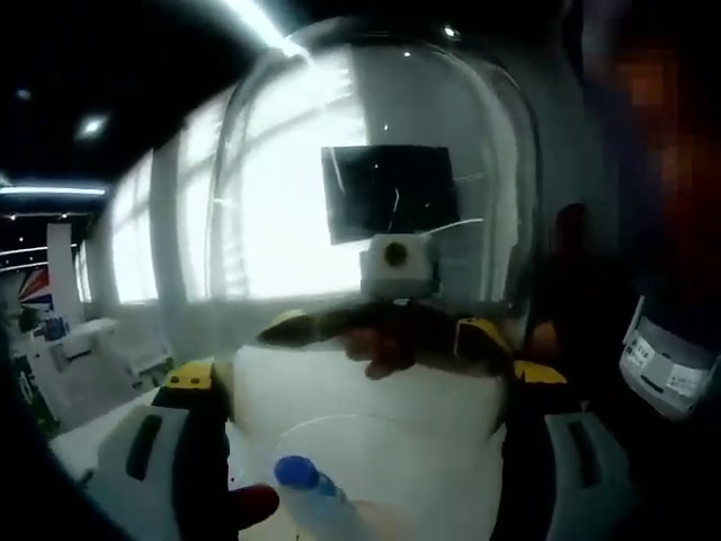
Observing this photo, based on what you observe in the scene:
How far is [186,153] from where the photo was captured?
1536 mm

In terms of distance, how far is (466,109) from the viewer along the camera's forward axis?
107.7cm

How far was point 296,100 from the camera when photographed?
4.236 feet

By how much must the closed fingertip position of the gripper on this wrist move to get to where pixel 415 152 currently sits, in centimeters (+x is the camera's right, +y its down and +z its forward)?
(21.5, -54.1, 84.0)

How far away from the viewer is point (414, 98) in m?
1.141

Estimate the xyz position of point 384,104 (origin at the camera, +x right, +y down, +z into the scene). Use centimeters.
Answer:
(10.4, -94.0, 118.2)

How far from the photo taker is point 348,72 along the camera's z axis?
47.42 inches

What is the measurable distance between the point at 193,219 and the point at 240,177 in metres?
0.626

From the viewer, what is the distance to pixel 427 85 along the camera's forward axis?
3.651ft

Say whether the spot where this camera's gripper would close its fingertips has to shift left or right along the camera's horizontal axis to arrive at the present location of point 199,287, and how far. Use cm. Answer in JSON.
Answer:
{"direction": "left", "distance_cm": 133.4}

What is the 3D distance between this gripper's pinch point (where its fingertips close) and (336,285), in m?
1.197

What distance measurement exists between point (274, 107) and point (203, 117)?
860mm

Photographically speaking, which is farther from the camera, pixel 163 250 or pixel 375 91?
pixel 163 250

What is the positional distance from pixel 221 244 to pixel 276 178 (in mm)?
625

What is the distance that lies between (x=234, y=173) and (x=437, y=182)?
135.3 cm

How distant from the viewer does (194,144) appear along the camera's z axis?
1.507 m

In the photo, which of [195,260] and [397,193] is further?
[195,260]

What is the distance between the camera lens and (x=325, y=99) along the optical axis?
1.254m

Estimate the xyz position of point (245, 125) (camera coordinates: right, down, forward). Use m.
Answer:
(-0.904, -1.020, 1.383)

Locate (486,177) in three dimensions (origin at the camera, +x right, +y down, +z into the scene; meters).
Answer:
(0.628, -0.454, 1.091)

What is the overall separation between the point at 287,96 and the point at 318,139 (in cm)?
49.1

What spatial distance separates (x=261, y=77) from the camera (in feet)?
4.355

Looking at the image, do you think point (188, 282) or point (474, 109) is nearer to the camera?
point (474, 109)

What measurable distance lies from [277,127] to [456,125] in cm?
113.1
